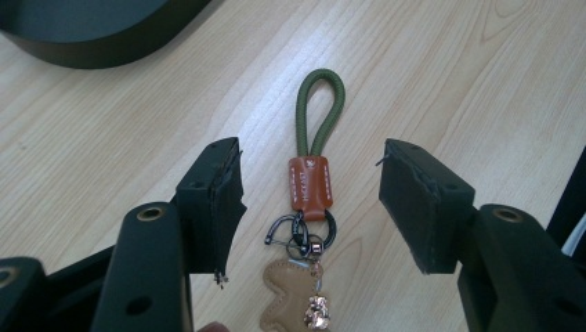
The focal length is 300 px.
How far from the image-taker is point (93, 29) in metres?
0.212

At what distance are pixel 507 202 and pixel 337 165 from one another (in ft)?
0.389

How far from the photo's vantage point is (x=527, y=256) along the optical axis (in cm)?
6.0

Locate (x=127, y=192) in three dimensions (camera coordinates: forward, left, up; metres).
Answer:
(0.189, 0.104, -0.017)

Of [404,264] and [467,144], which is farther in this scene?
[467,144]

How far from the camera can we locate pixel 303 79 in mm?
214

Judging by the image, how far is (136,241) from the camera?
0.214ft

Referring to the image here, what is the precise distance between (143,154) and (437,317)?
0.212 m

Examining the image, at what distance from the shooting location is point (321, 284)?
0.590 ft

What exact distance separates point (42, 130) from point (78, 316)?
18.6cm

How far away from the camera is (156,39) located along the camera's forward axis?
204 millimetres

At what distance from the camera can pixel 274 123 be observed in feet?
0.674

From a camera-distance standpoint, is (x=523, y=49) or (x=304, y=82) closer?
(x=304, y=82)

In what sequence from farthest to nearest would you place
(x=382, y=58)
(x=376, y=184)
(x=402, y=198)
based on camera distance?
(x=382, y=58) → (x=376, y=184) → (x=402, y=198)

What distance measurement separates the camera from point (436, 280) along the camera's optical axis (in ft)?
0.612

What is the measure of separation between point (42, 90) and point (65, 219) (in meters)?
0.091

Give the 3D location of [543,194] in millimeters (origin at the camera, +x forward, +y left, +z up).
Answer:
(205, -174, -20)
